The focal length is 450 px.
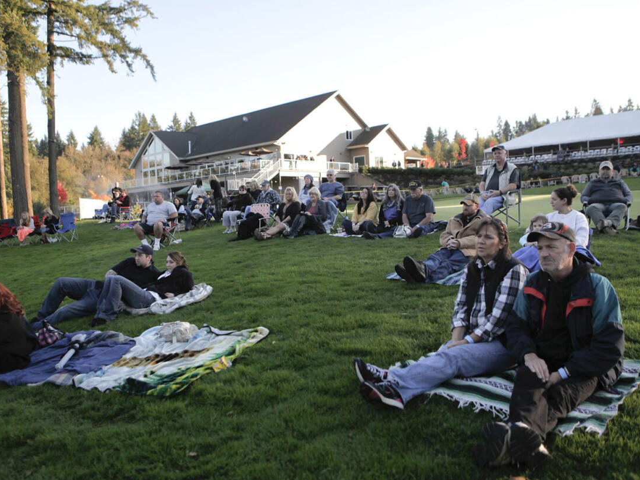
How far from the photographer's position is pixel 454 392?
2.91m

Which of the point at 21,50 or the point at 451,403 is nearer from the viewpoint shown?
the point at 451,403

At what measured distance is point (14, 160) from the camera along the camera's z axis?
661 inches

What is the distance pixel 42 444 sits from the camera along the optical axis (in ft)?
9.35

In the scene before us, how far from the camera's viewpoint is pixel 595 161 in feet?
120

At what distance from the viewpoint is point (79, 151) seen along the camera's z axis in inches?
2932

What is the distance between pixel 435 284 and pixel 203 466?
4021mm

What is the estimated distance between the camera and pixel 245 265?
325 inches

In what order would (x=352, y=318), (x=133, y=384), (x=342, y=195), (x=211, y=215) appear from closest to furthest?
(x=133, y=384)
(x=352, y=318)
(x=342, y=195)
(x=211, y=215)

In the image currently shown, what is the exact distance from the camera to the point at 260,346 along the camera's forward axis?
4.18 meters

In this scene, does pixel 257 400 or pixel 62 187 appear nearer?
pixel 257 400

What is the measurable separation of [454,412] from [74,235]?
54.6 ft

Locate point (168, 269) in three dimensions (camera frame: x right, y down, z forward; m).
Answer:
(-2.18, 0.43, 6.50)

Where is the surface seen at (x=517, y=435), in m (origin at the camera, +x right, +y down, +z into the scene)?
(0.95, 0.94, 2.18)

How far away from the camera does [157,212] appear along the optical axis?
460 inches

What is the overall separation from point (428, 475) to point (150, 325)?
4.00m

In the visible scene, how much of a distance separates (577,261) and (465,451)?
132 centimetres

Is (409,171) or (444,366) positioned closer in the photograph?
(444,366)

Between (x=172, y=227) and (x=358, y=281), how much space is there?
7435mm

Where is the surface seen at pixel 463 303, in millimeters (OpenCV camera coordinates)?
(1115, 491, 3490)

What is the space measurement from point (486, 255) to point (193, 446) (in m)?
2.35

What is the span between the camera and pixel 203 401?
325 centimetres

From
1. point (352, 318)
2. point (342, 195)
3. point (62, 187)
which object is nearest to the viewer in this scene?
point (352, 318)
